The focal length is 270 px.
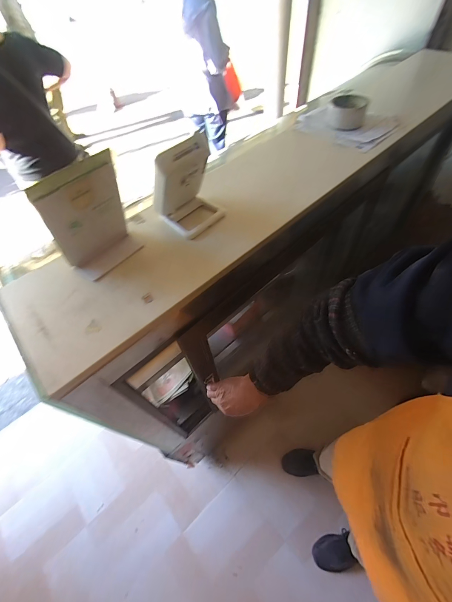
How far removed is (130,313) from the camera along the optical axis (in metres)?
0.388

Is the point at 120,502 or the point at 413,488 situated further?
the point at 120,502

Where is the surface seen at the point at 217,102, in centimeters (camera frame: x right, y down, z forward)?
(-7.3, -165.4, 222.5)

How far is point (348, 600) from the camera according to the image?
1072 mm

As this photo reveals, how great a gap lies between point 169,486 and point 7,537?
73.4 cm

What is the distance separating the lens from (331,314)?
0.361 metres

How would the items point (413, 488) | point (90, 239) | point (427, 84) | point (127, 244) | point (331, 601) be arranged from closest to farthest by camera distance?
point (413, 488), point (90, 239), point (127, 244), point (427, 84), point (331, 601)

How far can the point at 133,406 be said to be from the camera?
49.1cm

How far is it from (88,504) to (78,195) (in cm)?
147.8

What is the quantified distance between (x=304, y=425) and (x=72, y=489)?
115.4cm

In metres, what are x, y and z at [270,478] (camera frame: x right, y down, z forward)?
(0.207, 0.825, 1.245)

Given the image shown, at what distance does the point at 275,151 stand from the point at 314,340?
42.2 centimetres

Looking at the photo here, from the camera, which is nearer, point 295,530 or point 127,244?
point 127,244

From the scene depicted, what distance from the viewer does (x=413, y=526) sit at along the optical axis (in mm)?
338

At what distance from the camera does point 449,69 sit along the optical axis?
927 mm

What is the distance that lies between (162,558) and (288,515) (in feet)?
1.889

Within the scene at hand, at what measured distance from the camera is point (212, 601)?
3.627 feet

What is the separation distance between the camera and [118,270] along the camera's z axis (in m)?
0.449

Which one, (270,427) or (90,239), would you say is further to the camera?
(270,427)

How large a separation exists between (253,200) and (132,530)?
1.462 metres

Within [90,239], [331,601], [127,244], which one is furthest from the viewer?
[331,601]

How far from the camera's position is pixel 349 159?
0.601 meters

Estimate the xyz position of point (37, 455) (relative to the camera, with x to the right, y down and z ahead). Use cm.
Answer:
(-92.6, 76.1, 131.3)
